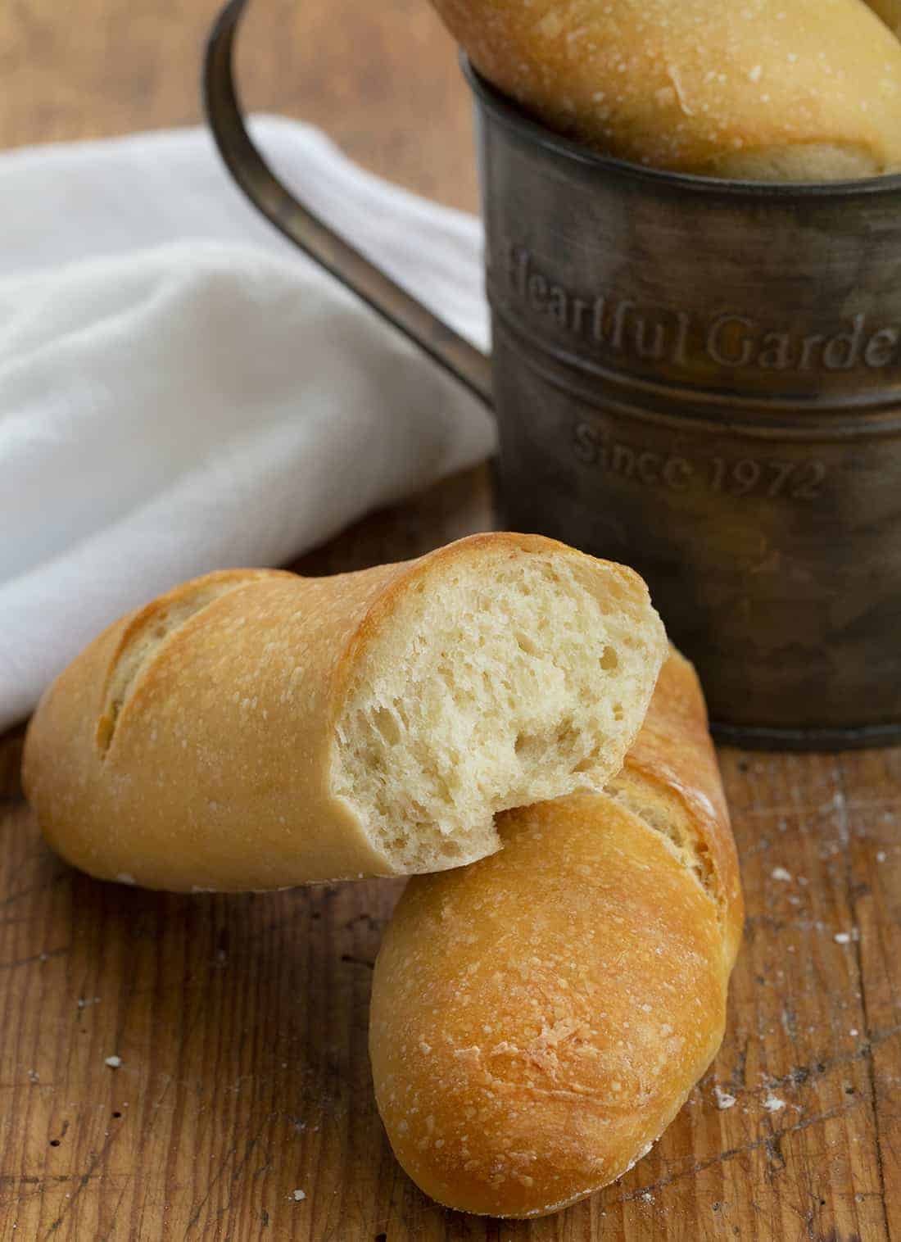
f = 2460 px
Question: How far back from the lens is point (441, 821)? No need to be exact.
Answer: 39 centimeters

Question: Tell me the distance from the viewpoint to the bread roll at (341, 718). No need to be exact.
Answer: 38 centimeters

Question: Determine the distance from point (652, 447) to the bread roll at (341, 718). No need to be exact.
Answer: 9 centimeters

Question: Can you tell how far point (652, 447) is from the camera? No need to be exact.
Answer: 44 centimeters

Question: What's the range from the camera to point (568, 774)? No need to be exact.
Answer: 40 centimeters

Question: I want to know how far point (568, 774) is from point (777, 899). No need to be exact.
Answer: 6 centimeters

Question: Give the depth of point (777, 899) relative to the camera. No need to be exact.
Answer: 44 centimeters

